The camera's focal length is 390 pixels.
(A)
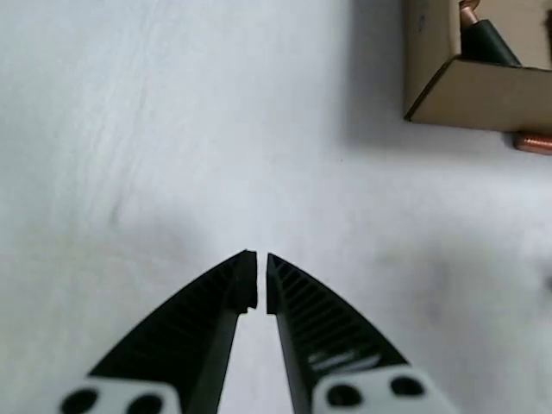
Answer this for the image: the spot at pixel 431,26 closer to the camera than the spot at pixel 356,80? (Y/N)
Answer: Y
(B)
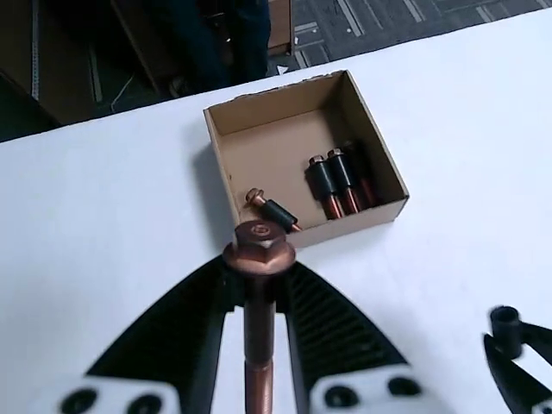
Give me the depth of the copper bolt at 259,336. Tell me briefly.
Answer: 0.129 m or so.
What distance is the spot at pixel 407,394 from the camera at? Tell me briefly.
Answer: Roughly 0.075 m.
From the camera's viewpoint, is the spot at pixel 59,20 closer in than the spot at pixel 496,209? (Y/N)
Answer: N
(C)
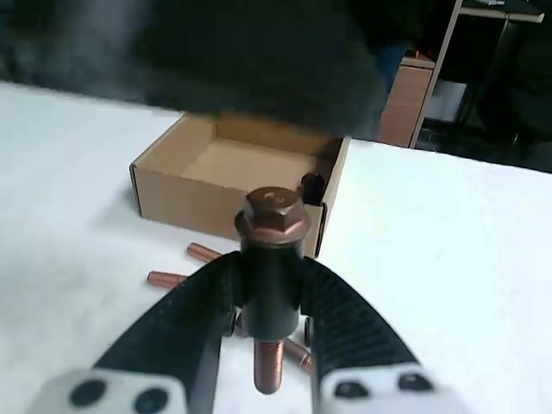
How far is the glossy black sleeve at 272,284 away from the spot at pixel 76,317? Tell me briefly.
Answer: approx 0.184 m
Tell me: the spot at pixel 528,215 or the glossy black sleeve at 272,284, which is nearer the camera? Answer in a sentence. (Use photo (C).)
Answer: The glossy black sleeve at 272,284 is nearer.
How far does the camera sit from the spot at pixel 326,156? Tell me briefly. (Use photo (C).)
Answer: Depth: 0.410 m.
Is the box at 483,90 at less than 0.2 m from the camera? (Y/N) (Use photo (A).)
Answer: Y
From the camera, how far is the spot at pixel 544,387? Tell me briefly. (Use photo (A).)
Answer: 0.164 m.
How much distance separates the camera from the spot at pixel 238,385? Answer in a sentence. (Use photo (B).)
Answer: Its depth is about 0.328 m.
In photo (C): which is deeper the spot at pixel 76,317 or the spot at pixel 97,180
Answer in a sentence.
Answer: The spot at pixel 97,180 is further.
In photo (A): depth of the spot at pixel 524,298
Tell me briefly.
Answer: About 0.175 m from the camera.
